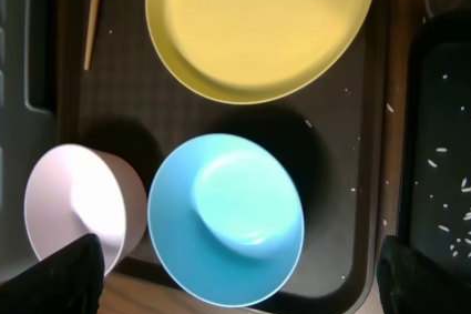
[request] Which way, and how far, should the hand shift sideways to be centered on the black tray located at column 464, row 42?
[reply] Approximately 150 mm right.
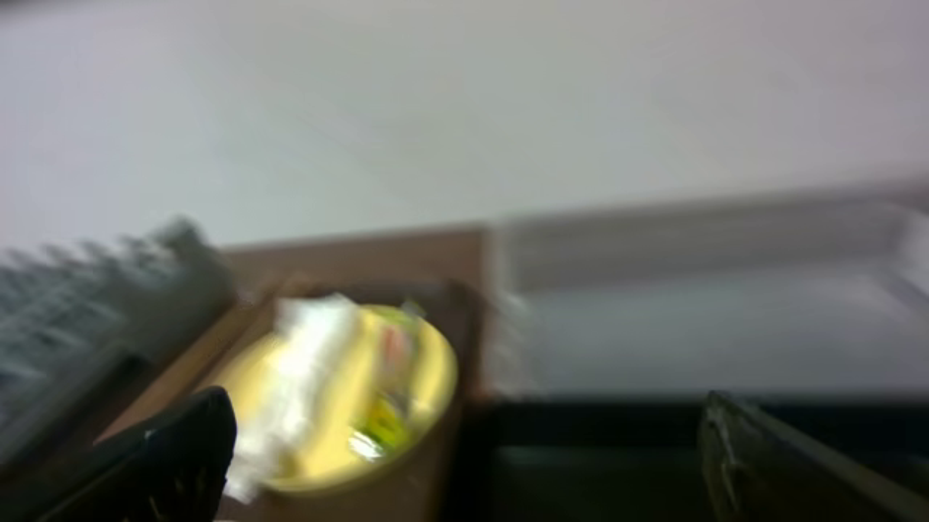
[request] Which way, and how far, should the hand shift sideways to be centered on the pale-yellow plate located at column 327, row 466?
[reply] Approximately 89 mm left.
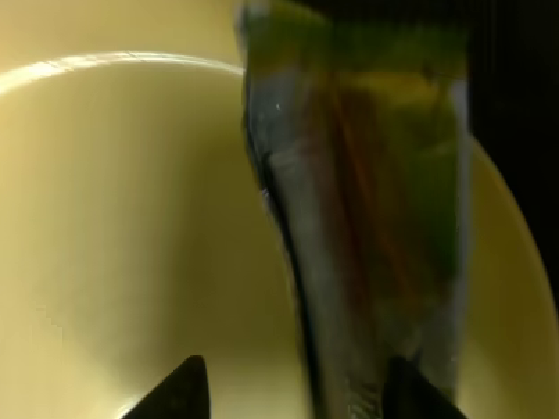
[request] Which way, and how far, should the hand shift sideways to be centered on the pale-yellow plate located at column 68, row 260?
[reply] Approximately 58 mm left.
